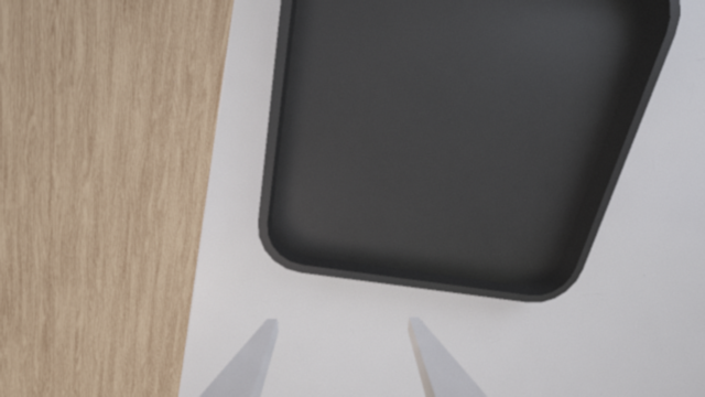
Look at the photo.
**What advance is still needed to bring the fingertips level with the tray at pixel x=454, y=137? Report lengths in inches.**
approximately 4.7 in

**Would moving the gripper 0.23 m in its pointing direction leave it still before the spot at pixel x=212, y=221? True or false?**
false

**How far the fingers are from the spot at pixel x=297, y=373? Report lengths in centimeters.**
approximately 18.3 cm

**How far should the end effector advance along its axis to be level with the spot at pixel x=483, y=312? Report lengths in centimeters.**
approximately 11.3 cm

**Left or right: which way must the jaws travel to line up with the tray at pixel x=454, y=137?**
right

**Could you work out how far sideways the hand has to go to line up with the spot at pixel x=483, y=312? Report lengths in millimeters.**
120 mm to the right

